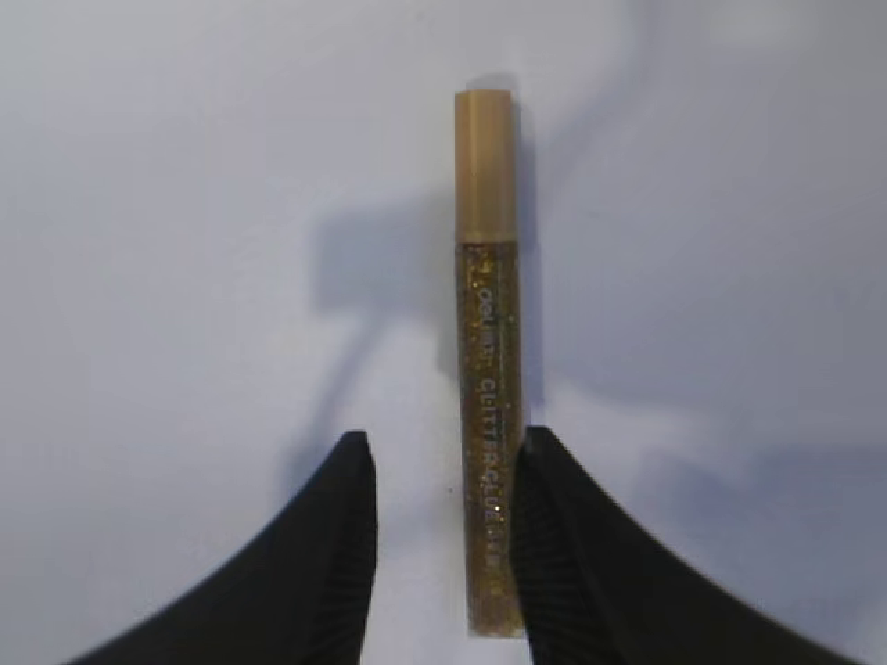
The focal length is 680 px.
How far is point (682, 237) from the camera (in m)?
0.16
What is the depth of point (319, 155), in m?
0.17
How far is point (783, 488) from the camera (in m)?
0.17
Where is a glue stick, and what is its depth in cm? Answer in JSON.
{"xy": [484, 401], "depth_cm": 15.6}
